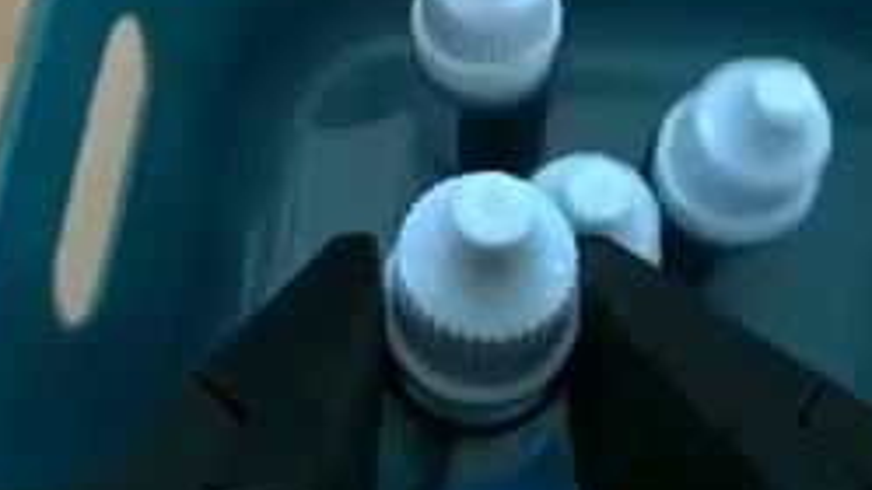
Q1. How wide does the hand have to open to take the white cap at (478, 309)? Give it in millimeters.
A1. About 15 mm

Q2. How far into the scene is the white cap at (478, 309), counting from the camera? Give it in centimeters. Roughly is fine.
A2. About 9 cm

